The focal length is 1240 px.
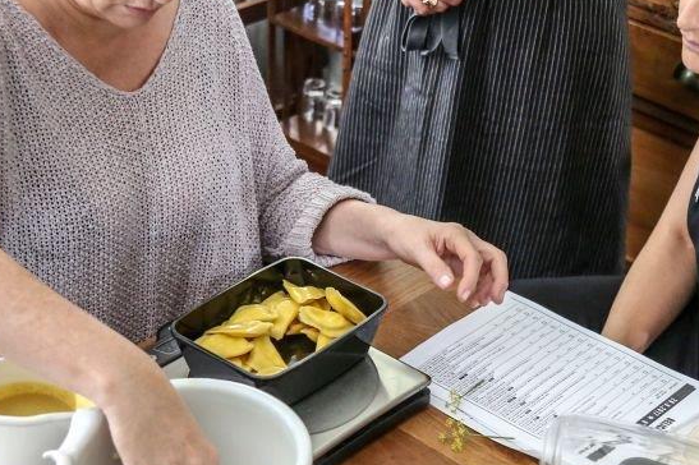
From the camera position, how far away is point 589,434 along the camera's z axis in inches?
40.3

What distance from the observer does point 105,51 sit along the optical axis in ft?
4.88

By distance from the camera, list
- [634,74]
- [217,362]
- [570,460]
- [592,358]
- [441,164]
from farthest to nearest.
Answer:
[634,74] > [441,164] > [592,358] > [217,362] > [570,460]

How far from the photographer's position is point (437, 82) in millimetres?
2185

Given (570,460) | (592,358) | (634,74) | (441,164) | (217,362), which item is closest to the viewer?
(570,460)

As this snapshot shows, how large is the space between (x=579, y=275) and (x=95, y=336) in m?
1.41

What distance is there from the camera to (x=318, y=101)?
11.6 feet

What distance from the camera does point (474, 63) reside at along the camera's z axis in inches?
85.1

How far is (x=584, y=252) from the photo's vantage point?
2.34 meters

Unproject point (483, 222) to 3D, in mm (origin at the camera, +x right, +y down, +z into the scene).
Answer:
(248, -18, 2300)

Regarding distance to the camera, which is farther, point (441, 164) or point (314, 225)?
point (441, 164)

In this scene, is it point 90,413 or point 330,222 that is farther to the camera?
point 330,222

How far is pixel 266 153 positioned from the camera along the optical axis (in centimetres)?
167

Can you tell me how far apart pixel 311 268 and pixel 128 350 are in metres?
0.31

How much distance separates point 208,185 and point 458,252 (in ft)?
1.13

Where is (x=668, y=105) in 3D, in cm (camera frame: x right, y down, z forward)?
(71, -28, 274)

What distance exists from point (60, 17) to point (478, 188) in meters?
1.03

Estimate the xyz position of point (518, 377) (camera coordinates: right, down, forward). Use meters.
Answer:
(0.18, 0.16, 1.35)

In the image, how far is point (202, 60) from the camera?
5.22 feet

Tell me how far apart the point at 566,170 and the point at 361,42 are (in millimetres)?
450

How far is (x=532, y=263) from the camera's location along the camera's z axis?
7.62 ft

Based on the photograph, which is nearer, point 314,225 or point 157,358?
point 157,358

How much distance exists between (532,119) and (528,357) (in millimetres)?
869
